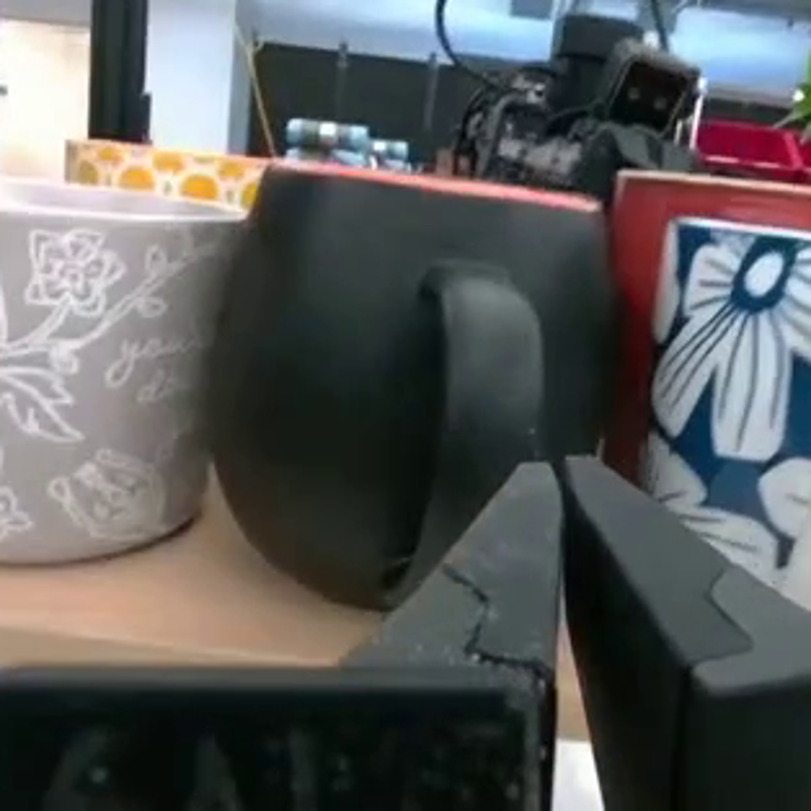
- What's the grasp width for the dark mug at x=414, y=334, in millimeters?
- 94 millimetres
- How far back from the lens is the grey floral mug at x=29, y=285, in millimeters?
- 180 millimetres
- How far apart, point to point, are the grey floral mug at x=29, y=285 and the dark mug at x=414, y=334, in millimeters?
- 86 millimetres
